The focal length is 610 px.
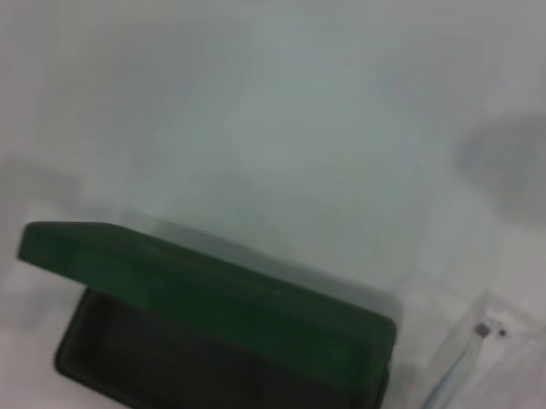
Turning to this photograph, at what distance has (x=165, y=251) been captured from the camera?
30.2cm

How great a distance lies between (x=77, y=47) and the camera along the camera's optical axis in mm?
405

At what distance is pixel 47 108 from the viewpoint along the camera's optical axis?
1.292 ft

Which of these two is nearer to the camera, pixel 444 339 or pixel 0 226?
pixel 444 339

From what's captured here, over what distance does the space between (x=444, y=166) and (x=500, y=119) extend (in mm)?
37

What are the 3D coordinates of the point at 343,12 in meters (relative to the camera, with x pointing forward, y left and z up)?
(0.356, -0.041, 0.111)

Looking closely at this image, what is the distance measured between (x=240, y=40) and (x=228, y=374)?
0.634 ft

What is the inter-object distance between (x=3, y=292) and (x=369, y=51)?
0.249m

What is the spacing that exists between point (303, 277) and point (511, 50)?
16.0cm

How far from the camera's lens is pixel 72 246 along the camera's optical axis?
27.0cm

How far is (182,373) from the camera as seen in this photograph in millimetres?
311

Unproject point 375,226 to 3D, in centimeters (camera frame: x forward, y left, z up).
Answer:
(31.1, -5.2, -1.1)

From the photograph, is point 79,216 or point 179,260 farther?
point 79,216

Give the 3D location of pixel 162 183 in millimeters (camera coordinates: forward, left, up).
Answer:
(350, 63, 12)

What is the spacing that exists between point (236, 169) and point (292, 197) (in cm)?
3.7

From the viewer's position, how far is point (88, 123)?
14.93 inches

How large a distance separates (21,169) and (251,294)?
0.203 m

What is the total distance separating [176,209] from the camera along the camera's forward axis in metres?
0.343

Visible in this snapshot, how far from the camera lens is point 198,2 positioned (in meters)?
0.389

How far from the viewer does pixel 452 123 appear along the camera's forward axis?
317 millimetres

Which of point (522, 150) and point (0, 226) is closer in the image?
point (522, 150)
